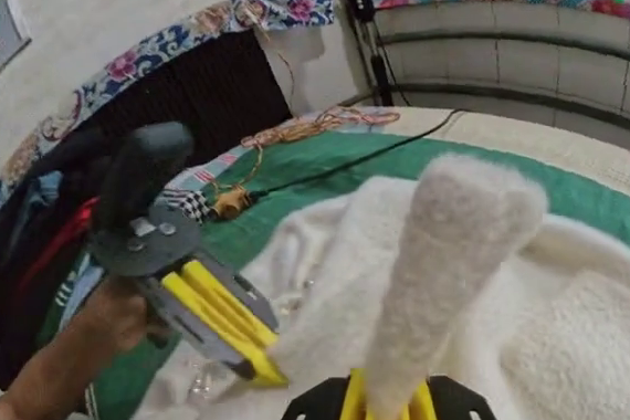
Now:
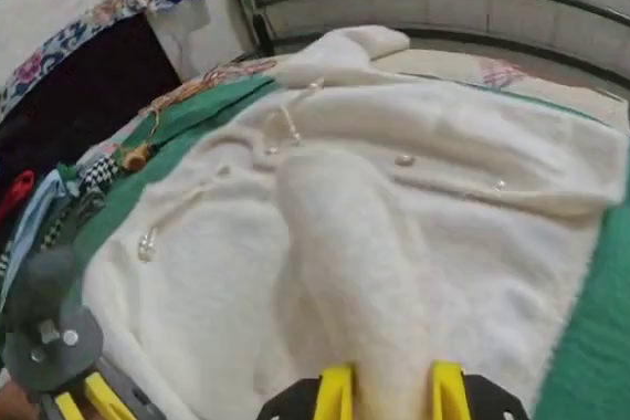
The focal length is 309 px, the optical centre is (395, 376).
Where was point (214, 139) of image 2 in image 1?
[335, 216]
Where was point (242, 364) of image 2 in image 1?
out of view
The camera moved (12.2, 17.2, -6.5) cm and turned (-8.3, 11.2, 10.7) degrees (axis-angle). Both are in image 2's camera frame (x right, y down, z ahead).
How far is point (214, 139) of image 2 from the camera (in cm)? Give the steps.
Match in image 1: (335, 216)
Lens distortion: too large to triangulate
Depth by eye ≈ 41.3 cm
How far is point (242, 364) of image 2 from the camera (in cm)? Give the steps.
Match in image 1: out of view, so can't triangulate
Depth by eye ≈ 29.1 cm
